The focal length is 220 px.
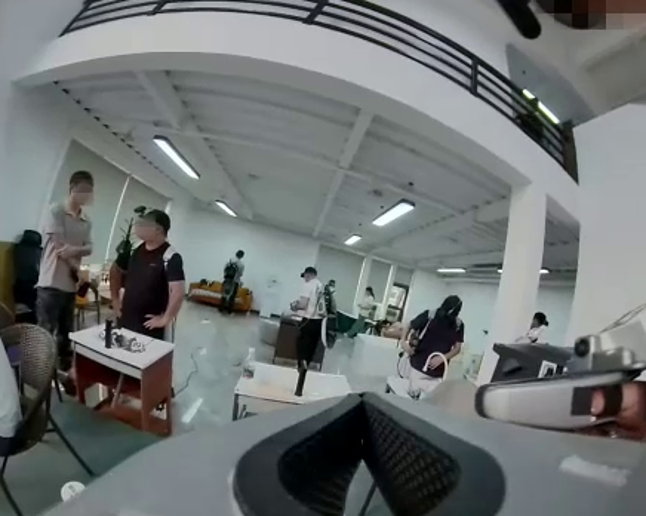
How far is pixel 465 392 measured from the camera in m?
0.904

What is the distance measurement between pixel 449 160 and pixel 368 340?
315.4 cm

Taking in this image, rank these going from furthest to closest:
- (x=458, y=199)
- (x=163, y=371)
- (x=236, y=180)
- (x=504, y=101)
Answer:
(x=236, y=180) > (x=458, y=199) > (x=504, y=101) > (x=163, y=371)

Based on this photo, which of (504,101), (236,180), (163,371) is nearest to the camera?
(163,371)

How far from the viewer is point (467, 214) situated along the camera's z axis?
2776mm

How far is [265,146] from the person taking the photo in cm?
250.8

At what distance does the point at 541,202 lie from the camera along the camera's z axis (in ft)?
4.462

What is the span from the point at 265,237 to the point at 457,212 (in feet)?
13.414

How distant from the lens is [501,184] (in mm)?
1932

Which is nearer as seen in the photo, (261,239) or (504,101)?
(504,101)

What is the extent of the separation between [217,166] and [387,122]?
286.8cm

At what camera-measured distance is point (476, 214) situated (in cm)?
260.3

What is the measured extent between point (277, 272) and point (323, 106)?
3960mm

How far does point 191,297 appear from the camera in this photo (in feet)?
17.458

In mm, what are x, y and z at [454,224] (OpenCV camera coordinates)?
(2011, -562, 3100)

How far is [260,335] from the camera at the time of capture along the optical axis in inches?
170.01

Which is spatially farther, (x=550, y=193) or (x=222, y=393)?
(x=222, y=393)

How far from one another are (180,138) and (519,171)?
390.8 centimetres

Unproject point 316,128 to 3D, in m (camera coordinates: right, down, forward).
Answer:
(-0.099, -1.322, 2.169)

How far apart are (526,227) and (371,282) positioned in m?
3.652

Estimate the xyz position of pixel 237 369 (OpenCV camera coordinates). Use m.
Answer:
(-1.200, 1.483, 2.795)

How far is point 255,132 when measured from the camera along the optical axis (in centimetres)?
248.8
